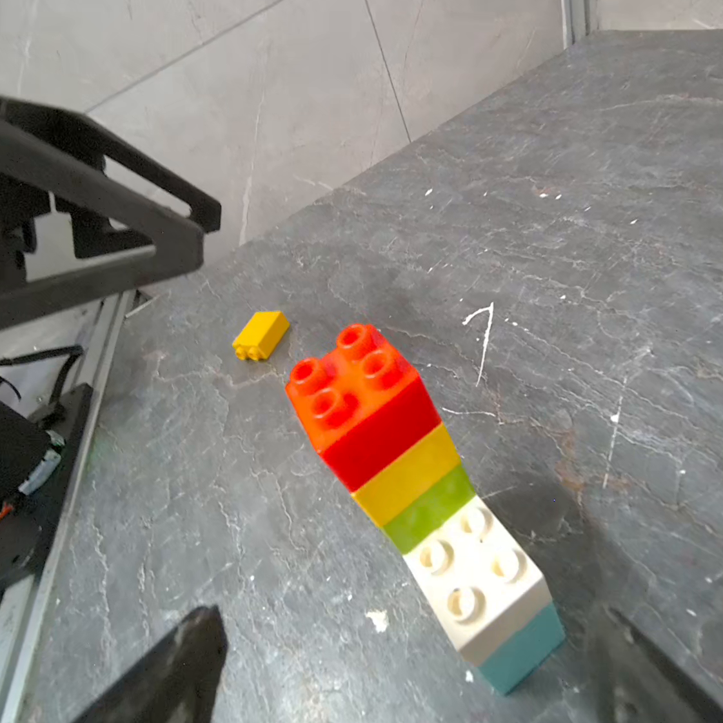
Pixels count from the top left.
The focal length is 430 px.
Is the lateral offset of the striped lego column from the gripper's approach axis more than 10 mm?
yep

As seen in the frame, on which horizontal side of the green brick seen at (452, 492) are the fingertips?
left

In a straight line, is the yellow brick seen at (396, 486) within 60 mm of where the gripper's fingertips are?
yep

